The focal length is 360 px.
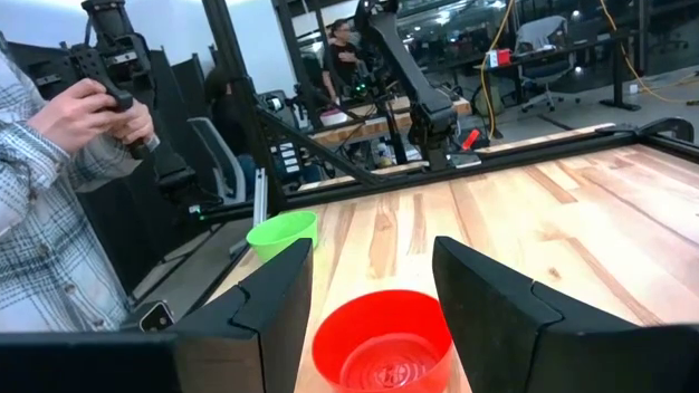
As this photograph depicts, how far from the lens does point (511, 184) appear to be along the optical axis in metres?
0.652

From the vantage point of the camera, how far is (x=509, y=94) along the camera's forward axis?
193.69 inches

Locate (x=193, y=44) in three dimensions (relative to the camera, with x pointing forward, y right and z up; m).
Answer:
(3.928, -1.696, 1.661)

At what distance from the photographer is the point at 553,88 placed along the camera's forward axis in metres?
4.876

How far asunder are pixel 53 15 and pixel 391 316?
3.930 m

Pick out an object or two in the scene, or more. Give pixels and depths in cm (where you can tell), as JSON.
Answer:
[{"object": "person", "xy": [46, 187]}, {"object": "red bowl", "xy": [381, 348], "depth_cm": 34.7}]

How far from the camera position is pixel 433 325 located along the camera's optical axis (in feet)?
1.075

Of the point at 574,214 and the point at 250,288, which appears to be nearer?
the point at 250,288

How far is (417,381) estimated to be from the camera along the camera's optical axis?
0.249 meters

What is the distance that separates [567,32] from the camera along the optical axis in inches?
173.82

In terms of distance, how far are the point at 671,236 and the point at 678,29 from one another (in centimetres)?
584.2

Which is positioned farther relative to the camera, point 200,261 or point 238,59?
point 200,261

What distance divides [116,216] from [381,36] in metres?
2.930

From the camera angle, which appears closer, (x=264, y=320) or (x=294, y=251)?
(x=264, y=320)

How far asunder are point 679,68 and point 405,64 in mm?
5743

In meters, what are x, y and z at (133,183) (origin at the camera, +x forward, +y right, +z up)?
(3.133, -1.881, 0.112)

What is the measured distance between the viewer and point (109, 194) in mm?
2864

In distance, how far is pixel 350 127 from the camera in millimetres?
1938
